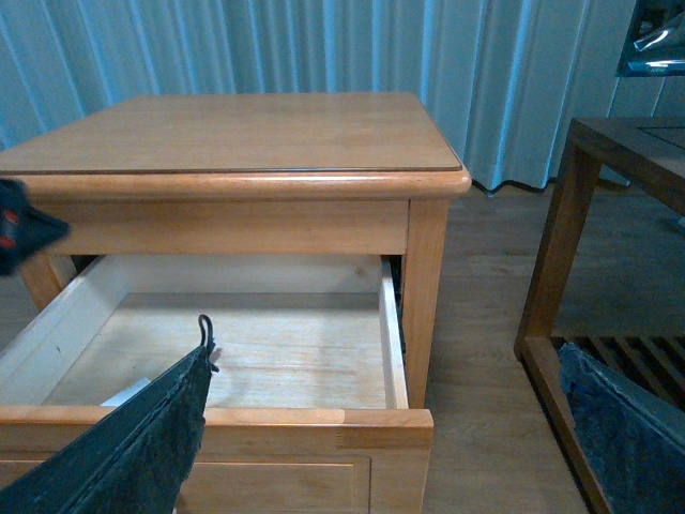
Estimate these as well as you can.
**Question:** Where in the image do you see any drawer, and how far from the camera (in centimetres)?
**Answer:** (268, 418), 26 cm

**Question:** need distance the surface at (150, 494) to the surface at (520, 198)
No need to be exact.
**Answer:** About 161 cm.

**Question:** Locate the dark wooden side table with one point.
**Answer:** (561, 232)

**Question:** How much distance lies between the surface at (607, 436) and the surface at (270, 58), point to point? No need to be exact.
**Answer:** About 146 cm.

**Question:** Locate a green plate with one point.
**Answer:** I don't see any green plate in this image.

